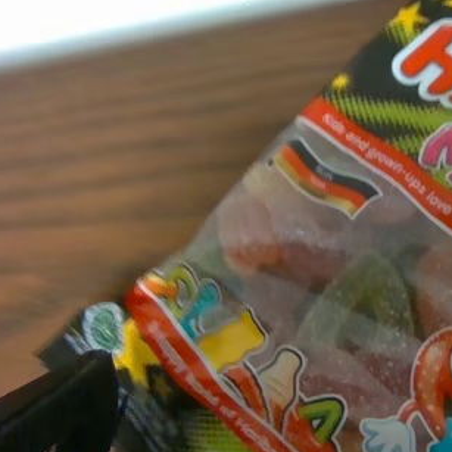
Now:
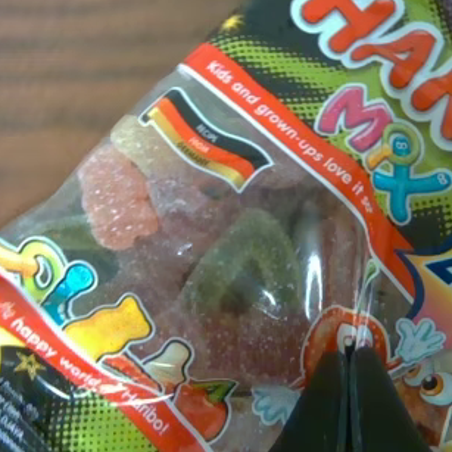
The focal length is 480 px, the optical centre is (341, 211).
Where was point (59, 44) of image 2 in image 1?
[209, 143]
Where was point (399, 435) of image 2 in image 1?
on the gripper
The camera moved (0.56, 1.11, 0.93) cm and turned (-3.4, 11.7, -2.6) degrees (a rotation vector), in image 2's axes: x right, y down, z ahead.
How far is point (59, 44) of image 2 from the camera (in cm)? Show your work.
Same point in image 1: (209, 143)
Lens distortion: small
Without the rotation = (209, 143) rotated by (3.4, -11.7, 2.6) degrees = (98, 98)
Shift in y = 98 - 44 = 54 px
Pixels from centre = 98 - 211 = -113 px
Depth = (focal length * move down - pixels from centre * move ahead) / shift = (480 * 1.11 - (-113) * 0.93) / 54 = (532.8 - (-105.09)) / 54 = 637.89 / 54 = 11.8 cm
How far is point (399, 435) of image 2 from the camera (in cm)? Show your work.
Same point in image 1: it moves with the camera, so can't triangulate
Depth by eye ~ 6.2 cm
